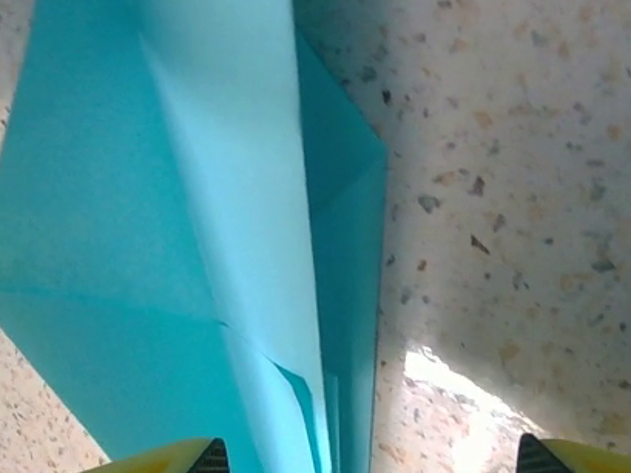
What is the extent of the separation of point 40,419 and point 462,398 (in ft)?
0.508

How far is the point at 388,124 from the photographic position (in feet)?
0.368

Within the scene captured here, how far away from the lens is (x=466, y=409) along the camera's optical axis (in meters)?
0.110

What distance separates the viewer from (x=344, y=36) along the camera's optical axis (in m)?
0.115

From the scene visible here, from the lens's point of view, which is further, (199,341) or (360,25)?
(199,341)

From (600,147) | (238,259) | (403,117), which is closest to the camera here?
(600,147)

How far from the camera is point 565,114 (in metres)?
0.092

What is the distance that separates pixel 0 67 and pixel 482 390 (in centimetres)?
17.0

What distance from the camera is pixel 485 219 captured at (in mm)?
103

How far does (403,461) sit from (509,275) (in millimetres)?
46

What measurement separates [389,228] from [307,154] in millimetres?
22

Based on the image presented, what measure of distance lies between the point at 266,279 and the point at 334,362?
2.3cm

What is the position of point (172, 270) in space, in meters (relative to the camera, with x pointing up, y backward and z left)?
(-0.008, -0.152, 0.035)

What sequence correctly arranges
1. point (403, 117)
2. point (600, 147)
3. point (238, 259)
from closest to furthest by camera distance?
point (600, 147) < point (403, 117) < point (238, 259)

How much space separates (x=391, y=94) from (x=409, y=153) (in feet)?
0.037

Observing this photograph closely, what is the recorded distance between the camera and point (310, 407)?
0.400ft

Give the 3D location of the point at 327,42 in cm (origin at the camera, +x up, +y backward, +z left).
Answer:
(3.8, -11.8, -0.3)

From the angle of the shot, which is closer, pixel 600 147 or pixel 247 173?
pixel 600 147

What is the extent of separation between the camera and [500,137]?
9.9cm

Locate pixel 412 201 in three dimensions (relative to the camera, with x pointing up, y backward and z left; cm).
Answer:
(0.7, -11.1, -1.8)

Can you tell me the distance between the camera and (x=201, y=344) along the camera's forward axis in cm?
15.0

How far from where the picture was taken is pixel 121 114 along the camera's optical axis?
153mm

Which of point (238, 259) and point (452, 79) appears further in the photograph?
point (238, 259)
